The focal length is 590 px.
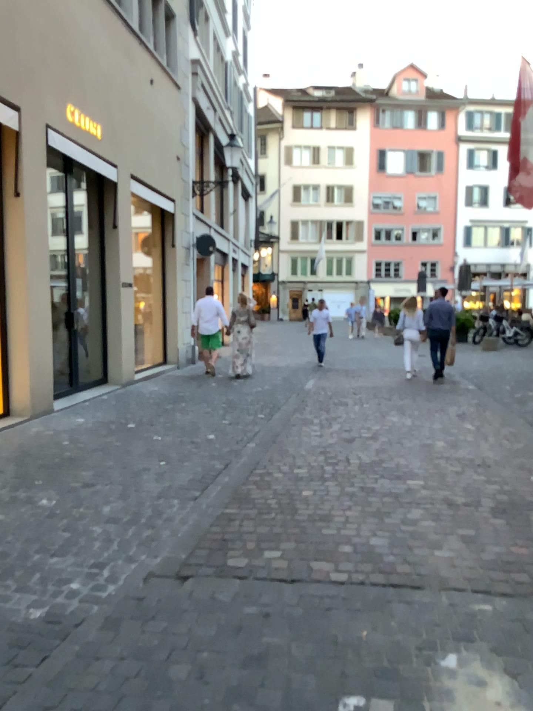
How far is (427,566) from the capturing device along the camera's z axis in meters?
2.98

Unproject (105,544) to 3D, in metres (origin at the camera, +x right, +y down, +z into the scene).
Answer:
(-0.91, 1.12, 3.33)

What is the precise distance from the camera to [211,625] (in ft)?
8.03

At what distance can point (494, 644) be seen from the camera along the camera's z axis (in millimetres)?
2271

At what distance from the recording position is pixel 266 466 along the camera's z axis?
15.7 ft

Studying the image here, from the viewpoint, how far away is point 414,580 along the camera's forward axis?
2.83 metres

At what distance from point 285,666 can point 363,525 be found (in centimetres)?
148

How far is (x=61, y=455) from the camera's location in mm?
4934

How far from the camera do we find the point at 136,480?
4461 millimetres

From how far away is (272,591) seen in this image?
8.95ft

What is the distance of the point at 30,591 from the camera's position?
2.75 meters

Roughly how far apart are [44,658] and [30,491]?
206cm

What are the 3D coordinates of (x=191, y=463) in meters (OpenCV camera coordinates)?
(-0.61, 0.97, 4.88)

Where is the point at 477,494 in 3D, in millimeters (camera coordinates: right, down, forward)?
(1473, 1018, 4070)

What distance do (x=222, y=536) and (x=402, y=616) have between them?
1.26m
